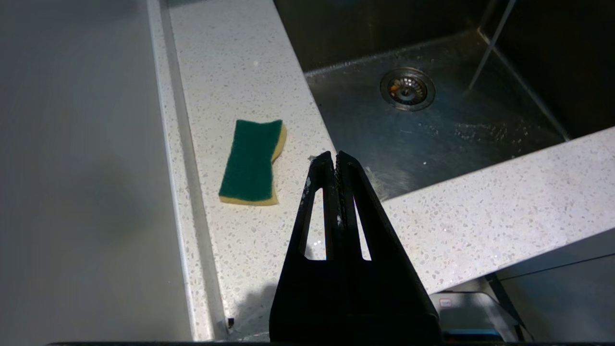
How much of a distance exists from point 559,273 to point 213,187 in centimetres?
78.5

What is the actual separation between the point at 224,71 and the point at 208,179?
0.180m

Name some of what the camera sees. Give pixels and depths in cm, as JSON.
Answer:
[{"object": "sponge", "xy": [252, 168], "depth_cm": 36.0}]

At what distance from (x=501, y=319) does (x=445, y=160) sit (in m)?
0.533

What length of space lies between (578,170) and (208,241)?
1.334ft

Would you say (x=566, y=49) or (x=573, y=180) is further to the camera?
(x=566, y=49)

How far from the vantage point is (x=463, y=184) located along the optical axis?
333 mm

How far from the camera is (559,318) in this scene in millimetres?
734

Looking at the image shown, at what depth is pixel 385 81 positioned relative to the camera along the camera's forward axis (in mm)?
682

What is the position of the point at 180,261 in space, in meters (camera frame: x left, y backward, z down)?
(0.118, -0.290, 0.078)

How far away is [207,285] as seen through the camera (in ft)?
0.869

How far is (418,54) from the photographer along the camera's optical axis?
71.0 cm

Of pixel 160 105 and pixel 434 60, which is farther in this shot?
pixel 434 60

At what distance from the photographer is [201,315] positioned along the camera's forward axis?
245mm

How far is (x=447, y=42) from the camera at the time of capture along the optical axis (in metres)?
0.719

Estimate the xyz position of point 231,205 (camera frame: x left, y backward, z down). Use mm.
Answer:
(82, -342, 29)

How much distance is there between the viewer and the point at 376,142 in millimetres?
616
